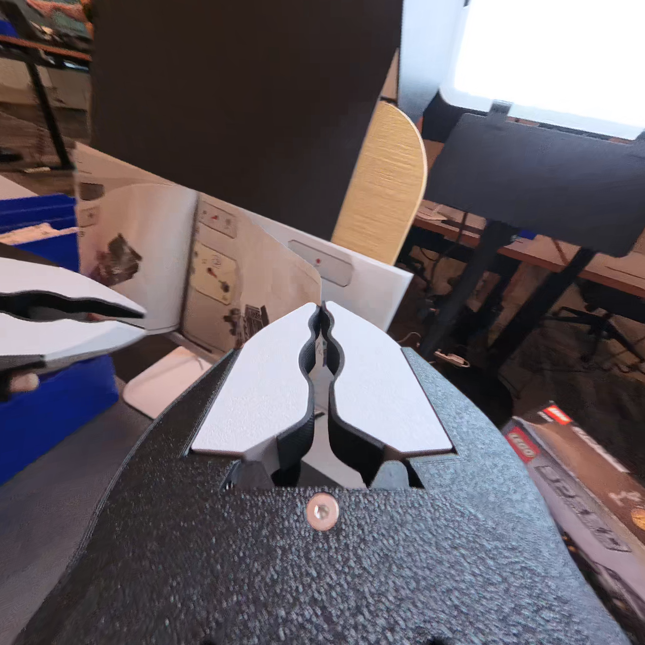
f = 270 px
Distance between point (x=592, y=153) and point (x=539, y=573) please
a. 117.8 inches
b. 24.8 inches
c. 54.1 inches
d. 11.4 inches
d
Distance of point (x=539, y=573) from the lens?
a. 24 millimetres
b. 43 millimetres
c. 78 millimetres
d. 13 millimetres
b
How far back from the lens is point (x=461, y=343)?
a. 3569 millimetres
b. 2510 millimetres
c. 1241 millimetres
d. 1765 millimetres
d
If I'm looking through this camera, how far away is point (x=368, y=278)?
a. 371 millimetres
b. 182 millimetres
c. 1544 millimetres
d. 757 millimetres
b
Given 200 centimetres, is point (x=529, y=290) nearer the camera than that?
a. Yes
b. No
b
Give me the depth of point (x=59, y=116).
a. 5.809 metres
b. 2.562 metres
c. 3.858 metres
c
